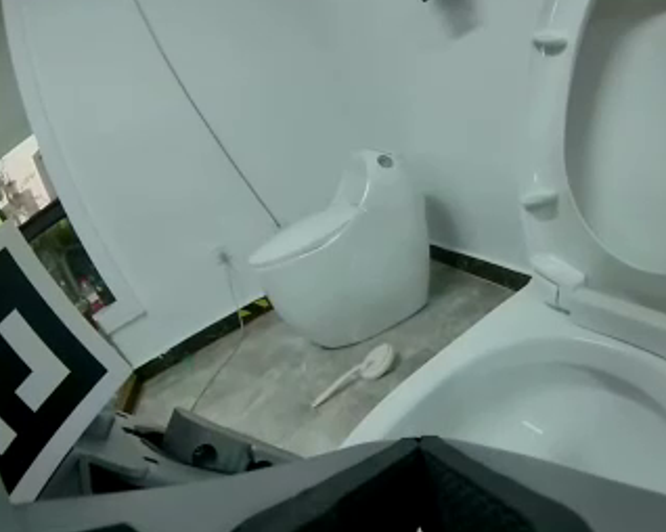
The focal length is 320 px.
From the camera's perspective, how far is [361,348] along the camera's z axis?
115.3cm

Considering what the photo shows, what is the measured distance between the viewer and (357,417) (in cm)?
85.3

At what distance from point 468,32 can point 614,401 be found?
94.9 cm

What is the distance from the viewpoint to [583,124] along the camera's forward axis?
261 millimetres

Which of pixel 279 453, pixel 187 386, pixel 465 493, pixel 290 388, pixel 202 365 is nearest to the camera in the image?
pixel 465 493

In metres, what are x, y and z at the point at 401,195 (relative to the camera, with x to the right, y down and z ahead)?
(0.218, -0.235, 1.018)

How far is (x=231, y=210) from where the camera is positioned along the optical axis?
1738 millimetres

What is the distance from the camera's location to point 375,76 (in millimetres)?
1266

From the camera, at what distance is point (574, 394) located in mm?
324

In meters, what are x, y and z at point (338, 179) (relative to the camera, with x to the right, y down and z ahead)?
(0.020, -0.494, 1.802)

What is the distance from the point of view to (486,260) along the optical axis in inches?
44.13

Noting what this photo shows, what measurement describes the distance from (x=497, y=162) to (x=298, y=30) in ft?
4.53

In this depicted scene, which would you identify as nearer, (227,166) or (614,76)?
(614,76)

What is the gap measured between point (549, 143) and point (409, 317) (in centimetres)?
96.0

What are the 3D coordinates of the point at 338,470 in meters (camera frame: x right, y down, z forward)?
(-0.001, 0.054, 0.076)

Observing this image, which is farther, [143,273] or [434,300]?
[143,273]

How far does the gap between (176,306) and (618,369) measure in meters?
1.95

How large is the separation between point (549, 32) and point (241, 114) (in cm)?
163.8

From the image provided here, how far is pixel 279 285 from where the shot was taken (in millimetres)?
1096

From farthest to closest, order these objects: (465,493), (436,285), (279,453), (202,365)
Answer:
(202,365) > (436,285) > (279,453) > (465,493)

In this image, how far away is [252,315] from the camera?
6.045 feet

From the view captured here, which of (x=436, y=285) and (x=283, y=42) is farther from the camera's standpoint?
(x=283, y=42)

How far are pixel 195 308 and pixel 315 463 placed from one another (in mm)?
1903
